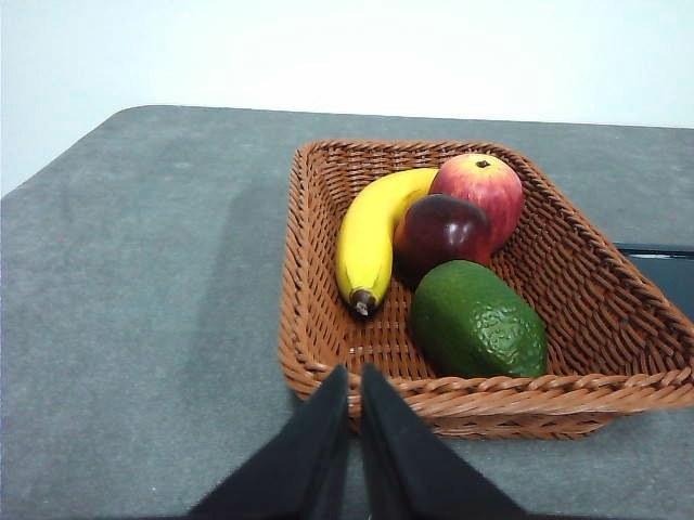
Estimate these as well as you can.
Query: Given the gripper's current pointing direction, how far ahead of the fingertips is the wicker basket near (608, 324)? Roughly is fine. Tell me briefly.
Result: Still 135 millimetres.
Query: Lateral shift needed to align the end effector with the banana near (370, 233)? Roughly is fine. Tell me briefly.
Result: Roughly 9 millimetres right.
Query: If the gripper moves 150 millimetres in the direction it points, is it still short of the banana near (370, 233), or not? (Y/N)
Result: Y
Query: Do you know how far the fingertips are from the maroon fruit near (442, 231)? Roughly is fine. Tell me briefly.
Result: 195 millimetres, roughly.
Query: Is the wicker basket near (608, 324) left or right of the robot hand? Tell me briefly.
Result: I'd say right.
